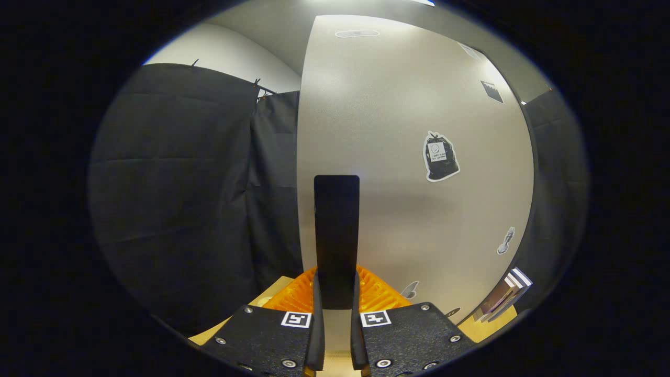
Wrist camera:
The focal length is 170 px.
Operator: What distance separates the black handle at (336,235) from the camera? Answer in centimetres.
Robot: Approx. 12.9 centimetres.
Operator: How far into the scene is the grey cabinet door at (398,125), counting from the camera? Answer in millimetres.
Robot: Approx. 166 millimetres.
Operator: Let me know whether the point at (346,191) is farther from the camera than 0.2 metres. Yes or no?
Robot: No.
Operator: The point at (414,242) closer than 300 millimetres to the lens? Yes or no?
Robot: Yes.
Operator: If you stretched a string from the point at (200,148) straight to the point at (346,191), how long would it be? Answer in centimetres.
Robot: Approx. 100.0 centimetres.
